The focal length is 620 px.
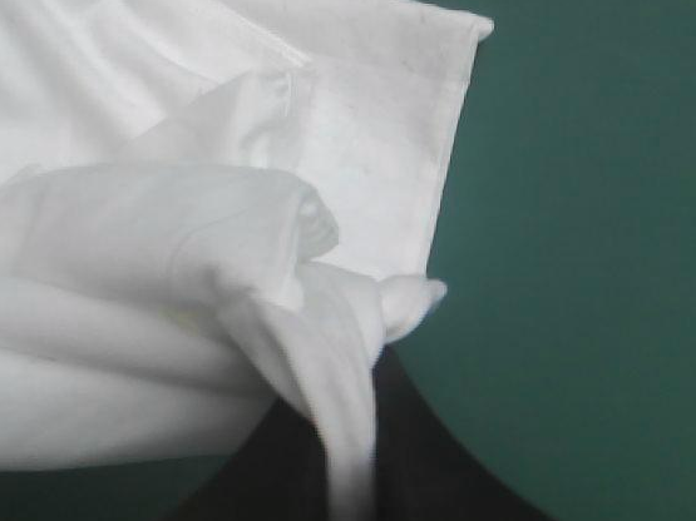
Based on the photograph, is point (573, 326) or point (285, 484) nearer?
point (285, 484)

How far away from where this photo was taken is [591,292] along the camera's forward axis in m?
0.26

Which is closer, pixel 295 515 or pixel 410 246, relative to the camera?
pixel 295 515

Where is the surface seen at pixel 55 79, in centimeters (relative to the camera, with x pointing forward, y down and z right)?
(23.2, -6.9, -11.1)

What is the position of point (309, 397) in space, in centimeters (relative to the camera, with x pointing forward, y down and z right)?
(9.7, 2.1, -0.6)

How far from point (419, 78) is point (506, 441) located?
15.2 cm

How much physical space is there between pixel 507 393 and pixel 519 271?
0.05 metres

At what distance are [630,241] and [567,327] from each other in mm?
46

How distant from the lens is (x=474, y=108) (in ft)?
0.87

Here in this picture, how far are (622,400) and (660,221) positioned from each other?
7.6cm

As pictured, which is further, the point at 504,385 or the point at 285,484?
the point at 504,385

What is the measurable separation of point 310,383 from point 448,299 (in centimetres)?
15.8

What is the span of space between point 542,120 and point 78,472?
231 mm

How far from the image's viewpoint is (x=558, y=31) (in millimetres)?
271

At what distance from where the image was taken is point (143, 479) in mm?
235

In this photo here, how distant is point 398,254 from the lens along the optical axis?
0.25 meters

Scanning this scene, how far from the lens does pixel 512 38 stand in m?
0.27

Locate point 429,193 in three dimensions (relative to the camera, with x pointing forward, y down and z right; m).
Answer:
(0.256, -0.028, 0.034)

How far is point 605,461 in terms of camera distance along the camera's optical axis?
0.819 feet

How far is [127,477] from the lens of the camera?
0.23 m

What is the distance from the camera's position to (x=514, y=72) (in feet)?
0.88
